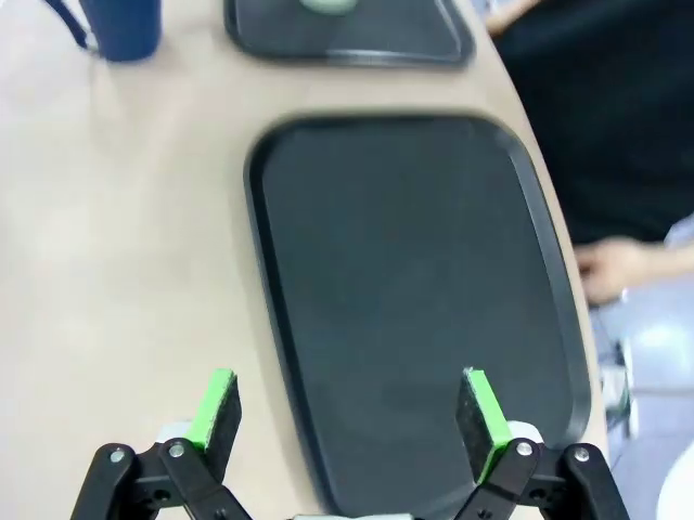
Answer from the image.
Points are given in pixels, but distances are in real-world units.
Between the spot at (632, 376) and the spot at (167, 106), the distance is 195.7 centimetres.
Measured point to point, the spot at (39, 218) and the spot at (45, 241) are 2.0 centimetres apart.
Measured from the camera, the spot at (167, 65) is 28.3 centimetres away.
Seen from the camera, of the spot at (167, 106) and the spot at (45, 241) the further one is the spot at (167, 106).
